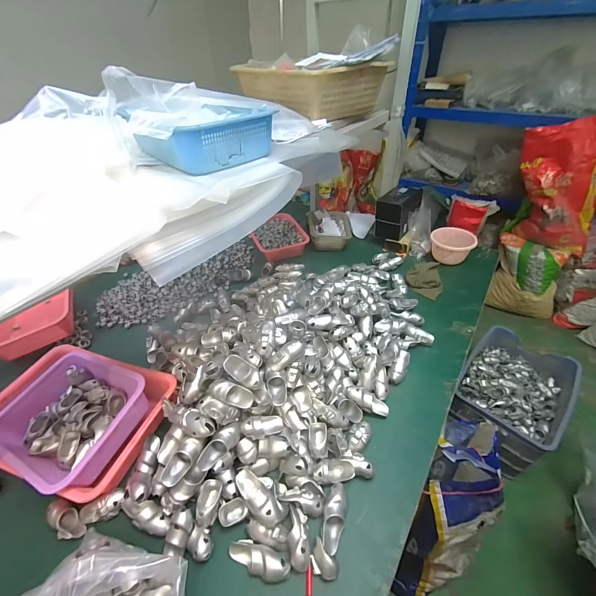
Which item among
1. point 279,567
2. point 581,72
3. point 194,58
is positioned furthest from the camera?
point 194,58

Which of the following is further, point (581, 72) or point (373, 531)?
point (581, 72)

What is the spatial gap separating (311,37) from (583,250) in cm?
171.8

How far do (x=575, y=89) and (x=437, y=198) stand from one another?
0.767m

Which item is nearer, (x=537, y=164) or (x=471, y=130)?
(x=537, y=164)

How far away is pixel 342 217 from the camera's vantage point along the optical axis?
123.8 cm

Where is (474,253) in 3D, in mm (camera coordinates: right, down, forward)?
(650, -164, 1118)

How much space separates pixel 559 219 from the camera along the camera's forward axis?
1.534 m

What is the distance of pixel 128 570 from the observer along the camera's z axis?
1.284 ft

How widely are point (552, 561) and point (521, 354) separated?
0.749m

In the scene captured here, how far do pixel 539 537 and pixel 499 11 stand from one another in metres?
2.376

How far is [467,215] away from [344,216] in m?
0.929

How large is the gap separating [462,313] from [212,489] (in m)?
0.784

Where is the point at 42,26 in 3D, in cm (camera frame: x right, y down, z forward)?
(-120.7, -128.1, 143.0)

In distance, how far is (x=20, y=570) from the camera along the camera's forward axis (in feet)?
1.699

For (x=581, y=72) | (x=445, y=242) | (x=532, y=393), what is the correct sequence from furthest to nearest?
(x=581, y=72) > (x=532, y=393) > (x=445, y=242)

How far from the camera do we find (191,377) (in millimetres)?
642

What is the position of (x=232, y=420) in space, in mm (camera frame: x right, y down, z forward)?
(-124, 233, 577)

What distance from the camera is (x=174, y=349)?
27.43 inches

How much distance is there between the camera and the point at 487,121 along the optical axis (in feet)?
5.876

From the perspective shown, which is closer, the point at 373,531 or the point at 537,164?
the point at 373,531

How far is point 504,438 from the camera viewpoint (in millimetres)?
1113

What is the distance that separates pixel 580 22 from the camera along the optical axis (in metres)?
1.463
